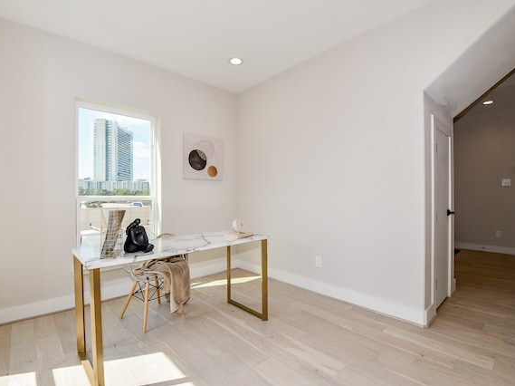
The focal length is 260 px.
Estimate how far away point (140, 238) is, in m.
1.722
